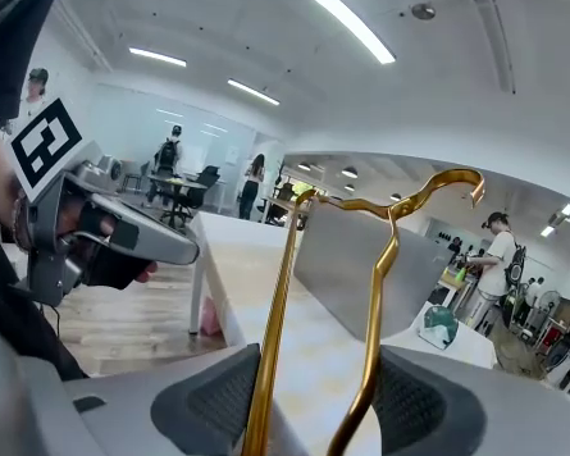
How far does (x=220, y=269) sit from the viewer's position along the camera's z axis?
501mm

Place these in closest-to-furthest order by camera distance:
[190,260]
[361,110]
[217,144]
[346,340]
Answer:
[190,260]
[346,340]
[361,110]
[217,144]

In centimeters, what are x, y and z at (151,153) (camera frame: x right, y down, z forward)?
(-390.6, -223.4, 510.7)

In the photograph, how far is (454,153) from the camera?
2233 millimetres

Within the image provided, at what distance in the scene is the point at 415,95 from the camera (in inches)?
108.80

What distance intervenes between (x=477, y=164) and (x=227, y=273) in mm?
3361

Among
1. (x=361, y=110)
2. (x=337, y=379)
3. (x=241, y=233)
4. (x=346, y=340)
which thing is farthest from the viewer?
(x=361, y=110)

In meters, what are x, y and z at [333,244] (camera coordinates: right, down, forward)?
(0.125, 0.041, 0.488)

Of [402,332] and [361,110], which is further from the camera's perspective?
[361,110]

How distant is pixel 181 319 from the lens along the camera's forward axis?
1318 millimetres

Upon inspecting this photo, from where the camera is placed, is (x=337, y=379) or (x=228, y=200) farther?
(x=228, y=200)

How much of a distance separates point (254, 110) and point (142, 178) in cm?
386.4

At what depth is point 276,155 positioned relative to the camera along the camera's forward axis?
6.349 metres

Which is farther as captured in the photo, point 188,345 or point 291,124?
point 291,124

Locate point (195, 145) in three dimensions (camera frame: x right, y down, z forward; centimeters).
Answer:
(-271.8, -250.5, 554.7)

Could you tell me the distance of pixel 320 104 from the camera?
516.8cm

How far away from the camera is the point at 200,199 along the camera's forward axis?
141.52 inches

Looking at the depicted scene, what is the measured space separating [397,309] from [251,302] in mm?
328

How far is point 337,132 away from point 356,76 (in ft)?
4.567

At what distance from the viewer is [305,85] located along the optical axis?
4559 mm

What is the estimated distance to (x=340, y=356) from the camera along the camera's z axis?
0.292 meters

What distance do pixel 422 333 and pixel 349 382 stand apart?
1.053 feet

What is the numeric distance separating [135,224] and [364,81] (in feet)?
17.535
